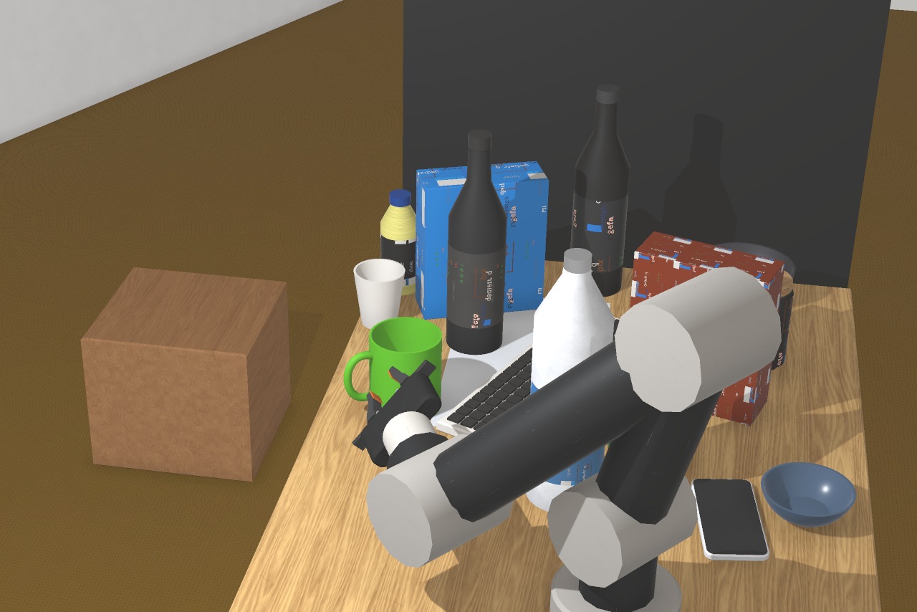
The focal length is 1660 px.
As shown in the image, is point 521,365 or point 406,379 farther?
point 521,365

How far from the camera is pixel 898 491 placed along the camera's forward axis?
3549 millimetres

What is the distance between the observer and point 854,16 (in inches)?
92.40

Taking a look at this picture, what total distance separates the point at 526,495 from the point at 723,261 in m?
0.376

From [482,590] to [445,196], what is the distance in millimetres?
622

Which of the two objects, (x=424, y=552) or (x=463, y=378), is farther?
(x=463, y=378)

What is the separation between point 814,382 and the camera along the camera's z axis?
2161mm

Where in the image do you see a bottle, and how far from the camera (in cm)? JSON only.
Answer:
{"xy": [602, 195], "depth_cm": 227.4}

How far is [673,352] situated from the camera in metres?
1.467

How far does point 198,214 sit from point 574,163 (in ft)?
7.616

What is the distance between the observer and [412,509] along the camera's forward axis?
65.32 inches

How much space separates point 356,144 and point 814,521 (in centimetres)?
342.4

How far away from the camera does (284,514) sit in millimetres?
1885

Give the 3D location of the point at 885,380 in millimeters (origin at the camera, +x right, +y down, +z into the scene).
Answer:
(1016, 176, 3950)

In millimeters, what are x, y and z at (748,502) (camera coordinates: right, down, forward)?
(333, 226, 1908)

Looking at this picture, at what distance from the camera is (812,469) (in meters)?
1.933

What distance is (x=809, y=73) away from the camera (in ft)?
7.863

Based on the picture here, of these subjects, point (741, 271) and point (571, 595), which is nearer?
point (741, 271)
